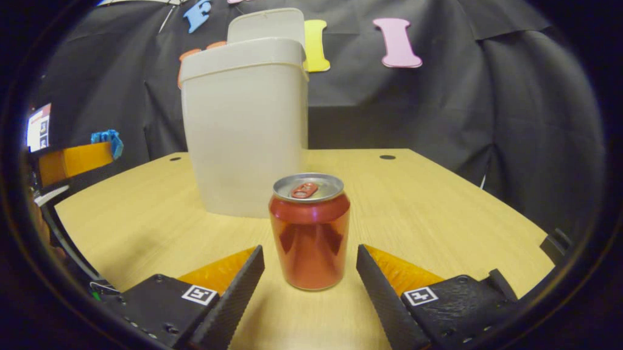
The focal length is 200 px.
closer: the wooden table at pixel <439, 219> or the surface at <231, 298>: surface at <231, 298>
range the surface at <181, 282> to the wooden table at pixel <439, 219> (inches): 13.0
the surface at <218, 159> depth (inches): 10.6
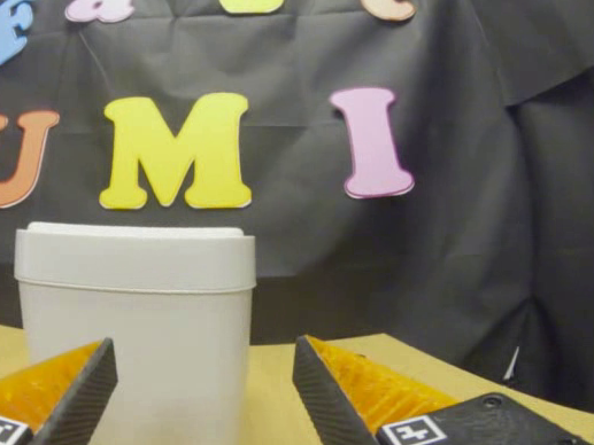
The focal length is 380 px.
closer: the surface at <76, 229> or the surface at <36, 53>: surface at <76, 229>
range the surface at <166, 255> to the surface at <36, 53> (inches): 40.2
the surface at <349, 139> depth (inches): 33.4
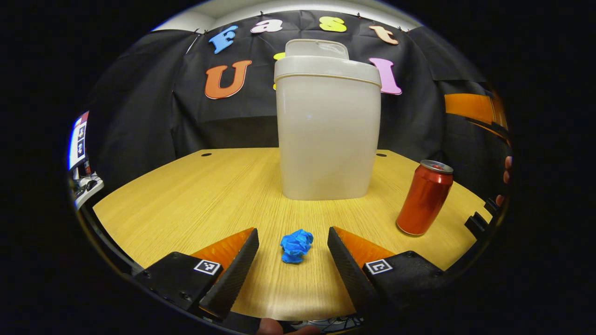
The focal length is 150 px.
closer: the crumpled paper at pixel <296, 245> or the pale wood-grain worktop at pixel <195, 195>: crumpled paper
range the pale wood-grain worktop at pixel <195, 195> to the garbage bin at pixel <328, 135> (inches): 12.1
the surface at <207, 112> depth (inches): 26.7
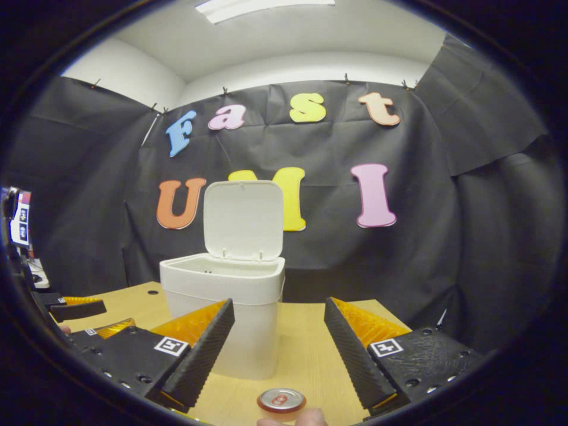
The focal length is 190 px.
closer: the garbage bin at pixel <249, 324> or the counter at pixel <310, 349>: garbage bin
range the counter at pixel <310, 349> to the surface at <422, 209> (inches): 29.7
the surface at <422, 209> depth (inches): 26.3
